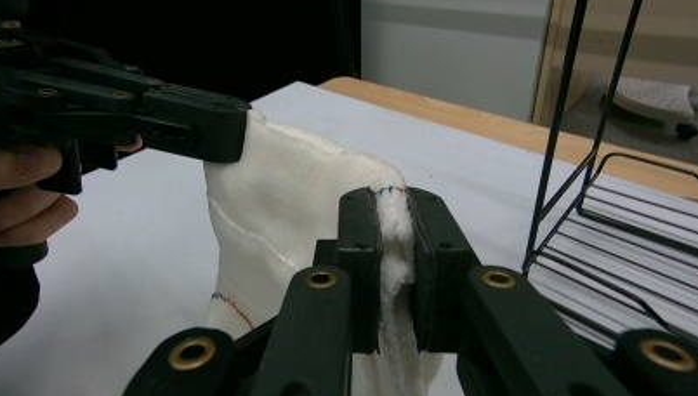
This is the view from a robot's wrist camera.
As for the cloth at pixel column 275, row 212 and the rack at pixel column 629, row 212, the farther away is the rack.
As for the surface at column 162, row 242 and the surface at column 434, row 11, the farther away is the surface at column 434, row 11.
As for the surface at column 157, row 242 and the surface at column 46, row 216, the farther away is the surface at column 157, row 242.
